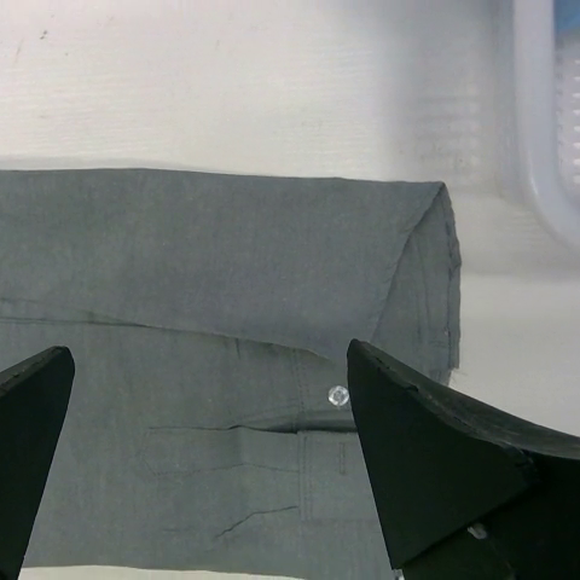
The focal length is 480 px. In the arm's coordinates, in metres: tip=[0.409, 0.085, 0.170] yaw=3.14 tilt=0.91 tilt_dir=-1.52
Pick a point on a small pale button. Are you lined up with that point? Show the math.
Small pale button: pixel (338, 393)
Going straight down, the gripper lands at: (231, 333)
Error right in the picture ≈ 0.061 m
Error up in the picture ≈ -0.035 m
Picture right, in the arm's axes = (cos(yaw), sin(yaw)) = (cos(3.14), sin(3.14)) = (-1.000, 0.002)
Picture up, in the arm's axes = (-sin(yaw), cos(yaw)) = (-0.002, -1.000)
Move = error right × picture right + error up × picture up = 0.061 × (-1.000, 0.002) + (-0.035) × (-0.002, -1.000) = (-0.061, 0.035) m
Target = tip + move = (0.409, 0.085) + (-0.061, 0.035) = (0.348, 0.120) m
Distance to move = √((-0.061)² + 0.035²) = 0.070 m
Lined up (within 0.02 m)? 0.070 ≥ 0.02, so no
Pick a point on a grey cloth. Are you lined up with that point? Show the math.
Grey cloth: pixel (207, 299)
Going straight down, the gripper lands at: (231, 333)
Error right in the picture ≈ -0.015 m
Error up in the picture ≈ 0.020 m
Picture right, in the arm's axes = (cos(yaw), sin(yaw)) = (cos(3.14), sin(3.14)) = (-1.000, 0.002)
Picture up, in the arm's axes = (-sin(yaw), cos(yaw)) = (-0.002, -1.000)
Move = error right × picture right + error up × picture up = -0.015 × (-1.000, 0.002) + 0.020 × (-0.002, -1.000) = (0.015, -0.020) m
Target = tip + move = (0.409, 0.085) + (0.015, -0.020) = (0.424, 0.065) m
Distance to move = √(0.015² + (-0.020)²) = 0.025 m
Lined up (within 0.02 m)? 0.025 ≥ 0.02, so no
